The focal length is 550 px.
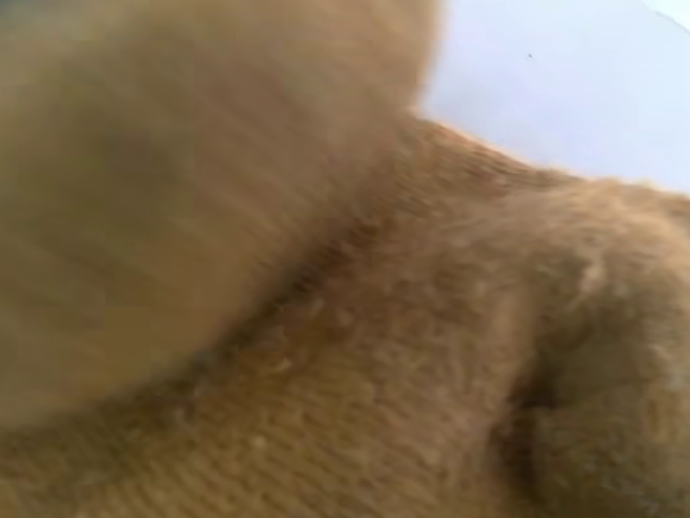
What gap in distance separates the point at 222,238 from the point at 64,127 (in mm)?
24

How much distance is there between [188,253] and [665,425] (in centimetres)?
6.6

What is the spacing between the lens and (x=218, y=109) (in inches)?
2.92

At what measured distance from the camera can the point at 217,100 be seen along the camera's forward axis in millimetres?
74

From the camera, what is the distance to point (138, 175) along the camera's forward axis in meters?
0.07

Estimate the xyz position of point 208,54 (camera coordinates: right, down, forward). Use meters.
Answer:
(-0.017, -0.026, 0.072)

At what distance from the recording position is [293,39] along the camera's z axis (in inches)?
2.94

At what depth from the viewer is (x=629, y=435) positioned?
2.52 inches

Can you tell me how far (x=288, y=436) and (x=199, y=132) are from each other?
0.04 metres

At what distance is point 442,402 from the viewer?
0.231 ft

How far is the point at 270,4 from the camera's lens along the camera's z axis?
0.240 ft

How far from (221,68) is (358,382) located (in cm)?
4.5

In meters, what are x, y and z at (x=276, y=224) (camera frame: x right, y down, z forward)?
(-0.010, -0.005, 0.082)

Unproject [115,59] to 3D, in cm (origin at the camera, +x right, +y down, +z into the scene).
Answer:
(-2.8, -2.5, 6.9)

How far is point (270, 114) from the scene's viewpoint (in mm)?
77

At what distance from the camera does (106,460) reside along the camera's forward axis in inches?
2.94

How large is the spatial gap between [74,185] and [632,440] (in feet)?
0.25
